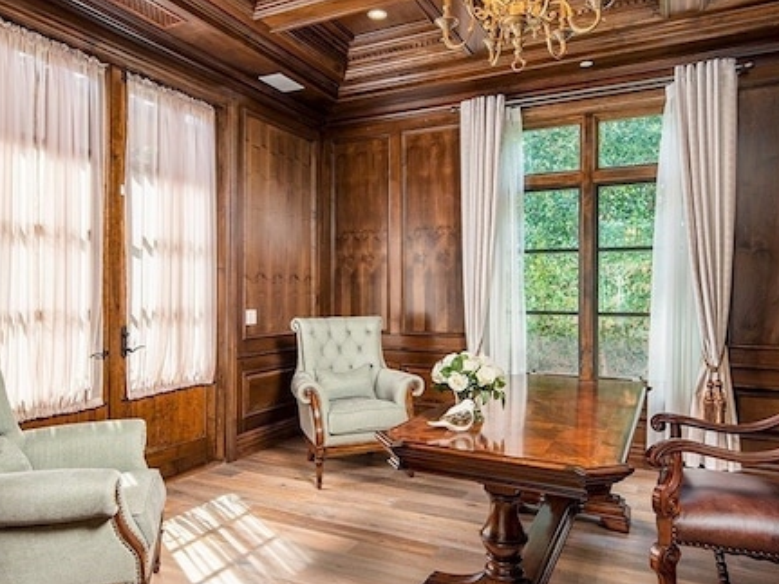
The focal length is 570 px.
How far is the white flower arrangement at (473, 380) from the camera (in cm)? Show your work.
Endpoints: (430, 376), (504, 376)
Physical size ≈ 31.6 cm
Apparent size = 504 - 430 = 74 px
Depth = focal length · physical size / apparent size = 570 · 31.6 / 74 = 243.4 cm
